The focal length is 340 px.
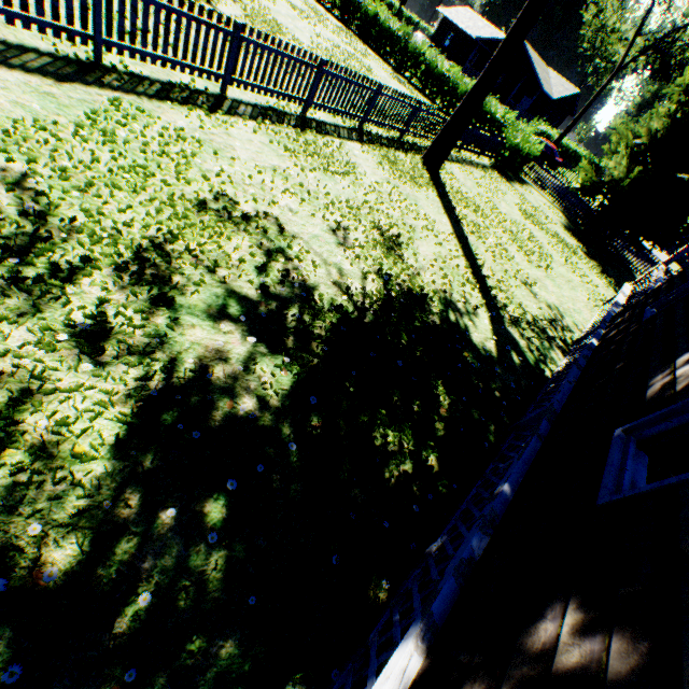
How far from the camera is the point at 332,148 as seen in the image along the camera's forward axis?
927 cm

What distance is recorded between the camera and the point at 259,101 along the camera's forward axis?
8812 millimetres

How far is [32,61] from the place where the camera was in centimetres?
536

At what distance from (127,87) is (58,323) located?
552 centimetres

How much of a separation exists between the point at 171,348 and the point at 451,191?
38.7 feet

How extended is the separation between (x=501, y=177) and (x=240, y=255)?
18475 mm

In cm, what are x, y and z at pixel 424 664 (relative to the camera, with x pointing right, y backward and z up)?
(45, -193, -180)

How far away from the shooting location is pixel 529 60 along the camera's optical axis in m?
39.2

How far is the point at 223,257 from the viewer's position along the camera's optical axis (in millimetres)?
4754

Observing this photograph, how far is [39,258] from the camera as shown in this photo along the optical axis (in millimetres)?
3482

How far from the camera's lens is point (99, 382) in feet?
10.0

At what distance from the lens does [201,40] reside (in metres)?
9.49

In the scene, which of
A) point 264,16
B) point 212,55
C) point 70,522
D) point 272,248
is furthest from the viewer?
point 264,16

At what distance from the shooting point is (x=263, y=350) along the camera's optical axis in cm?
412

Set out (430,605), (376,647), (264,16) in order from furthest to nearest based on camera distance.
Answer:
(264,16), (376,647), (430,605)

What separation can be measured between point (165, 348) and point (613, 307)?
10.3 metres

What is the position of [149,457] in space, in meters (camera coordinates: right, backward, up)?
(-1.64, -2.89, -0.95)

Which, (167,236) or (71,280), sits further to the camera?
(167,236)

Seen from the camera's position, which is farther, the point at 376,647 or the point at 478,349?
the point at 478,349

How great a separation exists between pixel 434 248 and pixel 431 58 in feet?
73.7

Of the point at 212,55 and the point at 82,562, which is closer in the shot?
the point at 82,562

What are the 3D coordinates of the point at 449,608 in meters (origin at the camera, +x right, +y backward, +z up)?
(0.68, -2.22, -1.71)

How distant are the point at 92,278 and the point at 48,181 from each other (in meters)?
1.61
